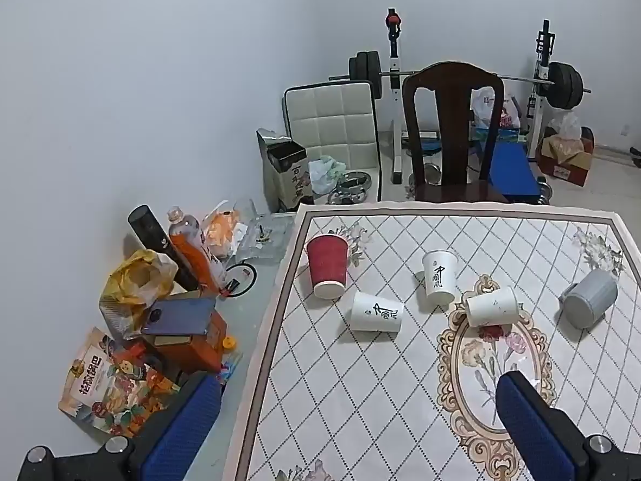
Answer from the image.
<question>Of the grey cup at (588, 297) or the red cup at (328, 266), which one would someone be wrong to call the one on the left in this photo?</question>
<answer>the grey cup</answer>
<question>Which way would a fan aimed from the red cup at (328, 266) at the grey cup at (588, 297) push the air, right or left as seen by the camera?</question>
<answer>right</answer>
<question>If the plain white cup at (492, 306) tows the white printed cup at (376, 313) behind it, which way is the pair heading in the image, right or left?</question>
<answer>right</answer>
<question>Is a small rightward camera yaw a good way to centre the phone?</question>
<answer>no</answer>
